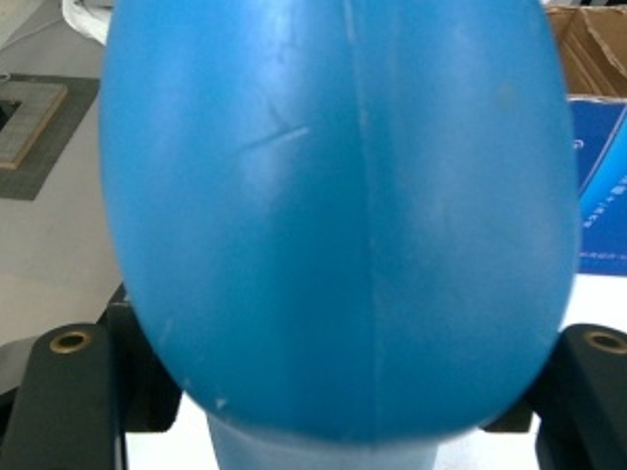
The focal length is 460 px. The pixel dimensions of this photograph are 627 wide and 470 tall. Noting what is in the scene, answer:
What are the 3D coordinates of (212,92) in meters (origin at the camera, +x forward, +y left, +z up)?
(0.048, 0.011, 0.015)

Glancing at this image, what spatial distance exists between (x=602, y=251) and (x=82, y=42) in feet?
6.272

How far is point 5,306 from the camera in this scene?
3.344ft

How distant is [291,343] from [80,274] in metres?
1.190

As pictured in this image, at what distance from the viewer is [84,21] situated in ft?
5.558

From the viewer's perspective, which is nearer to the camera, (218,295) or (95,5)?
(218,295)

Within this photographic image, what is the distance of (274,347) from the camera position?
5.4cm

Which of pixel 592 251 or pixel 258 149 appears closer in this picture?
pixel 258 149

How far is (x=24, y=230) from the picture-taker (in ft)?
3.790

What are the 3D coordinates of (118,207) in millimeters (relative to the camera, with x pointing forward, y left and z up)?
(57, 25, 4)

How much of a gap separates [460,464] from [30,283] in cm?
111.0

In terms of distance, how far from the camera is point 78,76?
5.128ft

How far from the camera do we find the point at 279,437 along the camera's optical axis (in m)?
0.059

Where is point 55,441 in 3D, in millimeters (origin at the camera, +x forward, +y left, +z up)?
(50, 30, -24)

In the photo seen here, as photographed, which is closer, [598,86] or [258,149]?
[258,149]

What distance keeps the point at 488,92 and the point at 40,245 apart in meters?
1.311

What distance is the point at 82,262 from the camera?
110.9 cm

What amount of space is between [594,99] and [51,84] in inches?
67.11

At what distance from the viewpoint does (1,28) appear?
1.748 metres

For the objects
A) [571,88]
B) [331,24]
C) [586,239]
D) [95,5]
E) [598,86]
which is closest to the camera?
[331,24]

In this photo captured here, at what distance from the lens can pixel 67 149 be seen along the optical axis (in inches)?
53.16

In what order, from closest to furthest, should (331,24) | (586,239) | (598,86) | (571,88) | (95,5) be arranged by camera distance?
1. (331,24)
2. (598,86)
3. (571,88)
4. (586,239)
5. (95,5)

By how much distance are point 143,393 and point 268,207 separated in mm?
49
